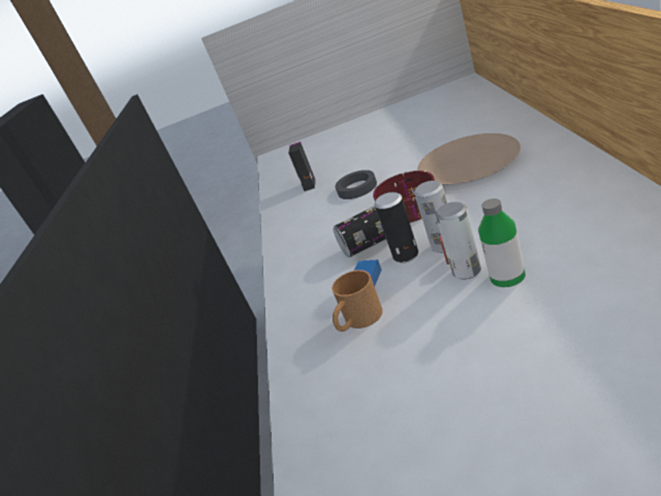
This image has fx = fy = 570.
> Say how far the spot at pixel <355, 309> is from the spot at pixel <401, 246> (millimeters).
About 184 mm.
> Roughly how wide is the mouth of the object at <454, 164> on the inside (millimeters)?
About 237 mm.
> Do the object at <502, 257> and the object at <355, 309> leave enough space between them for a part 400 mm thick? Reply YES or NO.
NO.
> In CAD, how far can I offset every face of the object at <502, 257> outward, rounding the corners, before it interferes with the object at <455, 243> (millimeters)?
About 19 mm.
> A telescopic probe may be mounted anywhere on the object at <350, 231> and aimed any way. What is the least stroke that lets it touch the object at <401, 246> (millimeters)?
About 38 mm.
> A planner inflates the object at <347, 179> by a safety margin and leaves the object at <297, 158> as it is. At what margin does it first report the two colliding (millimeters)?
About 90 mm.
